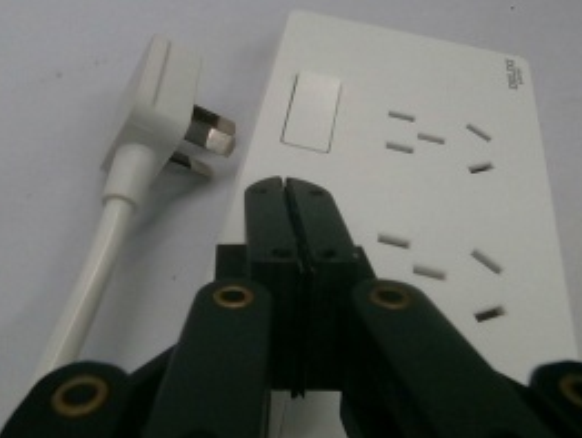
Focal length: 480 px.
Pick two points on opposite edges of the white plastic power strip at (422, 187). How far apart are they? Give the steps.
Physical span ≈ 8.4 cm
Endpoints: (254, 134), (555, 230)
Apparent span = sqrt((555 - 254)^2 + (230 - 134)^2) = 316 px
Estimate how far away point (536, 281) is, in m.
0.117
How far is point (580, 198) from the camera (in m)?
0.163
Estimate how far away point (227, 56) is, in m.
0.191
